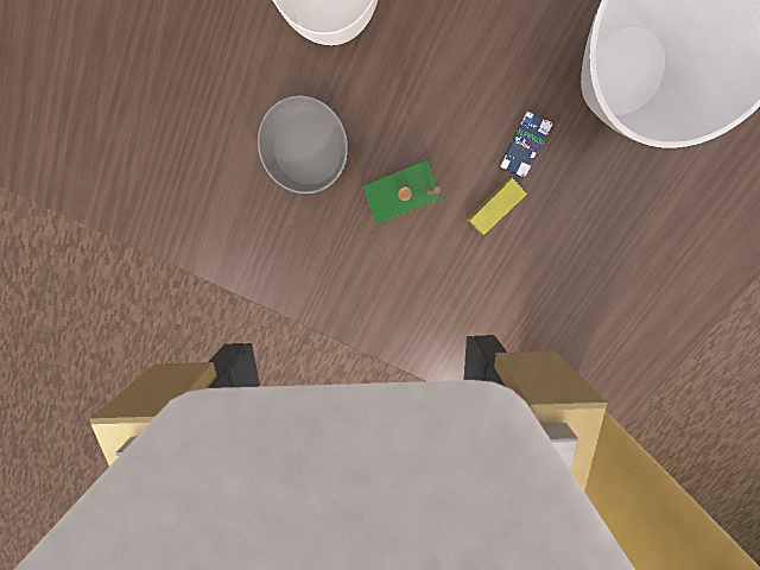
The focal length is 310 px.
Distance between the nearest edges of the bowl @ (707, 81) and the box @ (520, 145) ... 3.3 centimetres
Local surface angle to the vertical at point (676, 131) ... 25°
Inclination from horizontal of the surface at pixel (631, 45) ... 0°
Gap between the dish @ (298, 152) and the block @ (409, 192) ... 2.8 centimetres
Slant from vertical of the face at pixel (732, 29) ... 27°
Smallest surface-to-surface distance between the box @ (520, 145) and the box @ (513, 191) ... 0.7 centimetres
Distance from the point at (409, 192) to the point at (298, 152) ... 14.0 centimetres
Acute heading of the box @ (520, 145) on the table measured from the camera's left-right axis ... 68°
